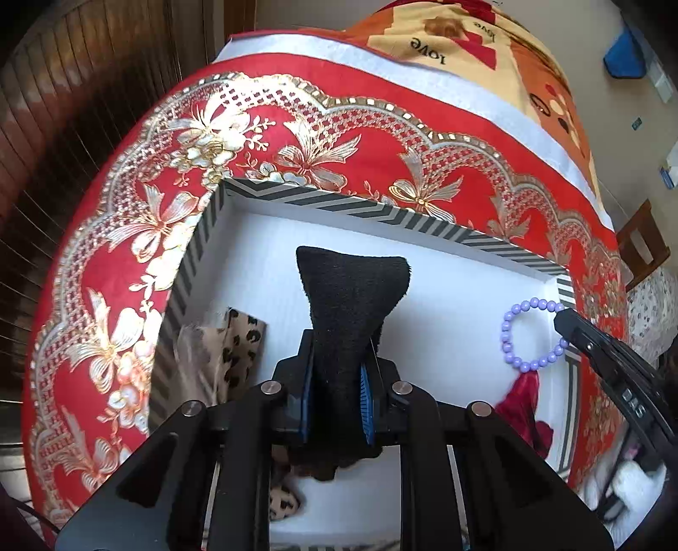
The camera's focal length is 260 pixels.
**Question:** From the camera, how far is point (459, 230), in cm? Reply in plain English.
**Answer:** Point (459, 230) sits 17.4 centimetres from the camera.

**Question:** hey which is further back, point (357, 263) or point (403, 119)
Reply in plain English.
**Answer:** Between point (357, 263) and point (403, 119), the one lying at greater depth is point (403, 119).

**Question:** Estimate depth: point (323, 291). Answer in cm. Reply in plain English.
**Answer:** Point (323, 291) has a depth from the camera of 10.4 centimetres.

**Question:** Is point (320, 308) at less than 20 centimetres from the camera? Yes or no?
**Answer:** Yes

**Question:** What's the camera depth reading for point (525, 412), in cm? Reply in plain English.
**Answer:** The range from the camera to point (525, 412) is 14.5 centimetres.

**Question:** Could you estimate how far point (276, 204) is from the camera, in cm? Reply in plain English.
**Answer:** The range from the camera to point (276, 204) is 17.0 centimetres.

